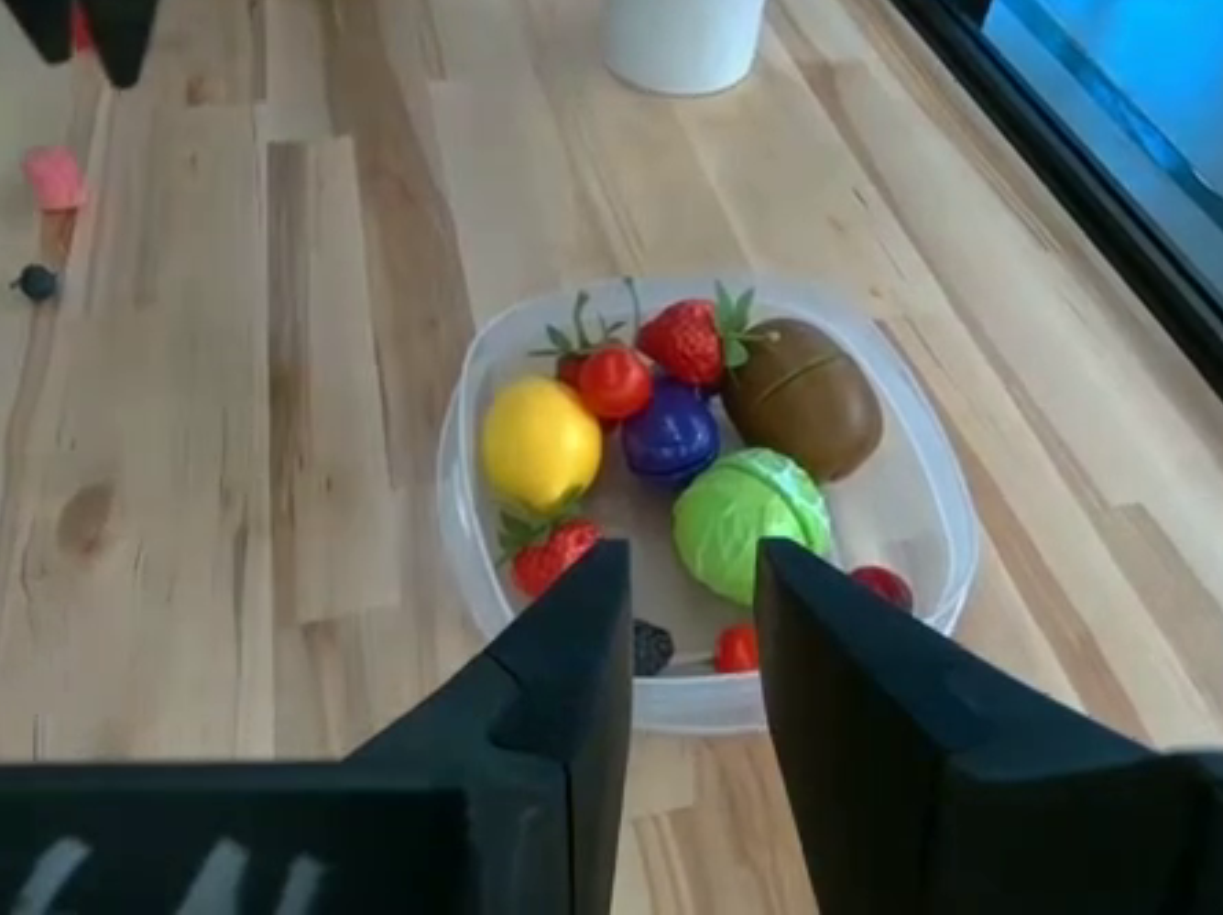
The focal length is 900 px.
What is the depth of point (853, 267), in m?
0.44
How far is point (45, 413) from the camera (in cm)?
35.0
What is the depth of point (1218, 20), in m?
2.72
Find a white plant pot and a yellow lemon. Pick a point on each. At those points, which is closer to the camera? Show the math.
White plant pot: pixel (680, 6), depth ≈ 48.3 cm
Yellow lemon: pixel (540, 430), depth ≈ 31.0 cm
Comparison: 31.0 < 48.3
Closer: yellow lemon
